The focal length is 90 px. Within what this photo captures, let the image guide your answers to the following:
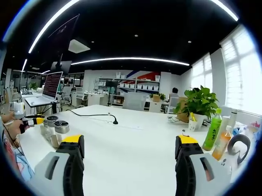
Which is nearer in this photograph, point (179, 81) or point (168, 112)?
point (168, 112)

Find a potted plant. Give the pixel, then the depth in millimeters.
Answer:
(199, 104), 488 millimeters

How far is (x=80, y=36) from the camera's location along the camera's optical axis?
6.175ft

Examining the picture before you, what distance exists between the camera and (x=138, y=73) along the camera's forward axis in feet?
17.079

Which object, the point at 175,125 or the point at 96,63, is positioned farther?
the point at 96,63

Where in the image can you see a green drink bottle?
(214, 130)

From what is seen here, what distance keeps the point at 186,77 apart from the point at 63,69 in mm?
5294

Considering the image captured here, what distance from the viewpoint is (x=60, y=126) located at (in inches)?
12.18

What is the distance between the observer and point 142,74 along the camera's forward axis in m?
5.162

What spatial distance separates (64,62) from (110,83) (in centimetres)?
248.7

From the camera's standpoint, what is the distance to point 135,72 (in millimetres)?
5235

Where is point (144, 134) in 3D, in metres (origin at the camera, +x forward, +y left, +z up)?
(0.468, -0.085, -0.218)

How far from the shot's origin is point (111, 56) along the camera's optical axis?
12.340 feet

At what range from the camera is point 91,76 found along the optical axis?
5.481m

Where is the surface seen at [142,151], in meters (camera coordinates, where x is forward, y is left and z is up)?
(0.305, -0.048, -0.224)

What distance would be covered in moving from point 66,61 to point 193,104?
2.381 metres

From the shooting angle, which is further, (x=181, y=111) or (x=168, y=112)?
(x=168, y=112)

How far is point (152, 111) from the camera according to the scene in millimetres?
2932

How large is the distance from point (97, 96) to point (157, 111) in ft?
7.954
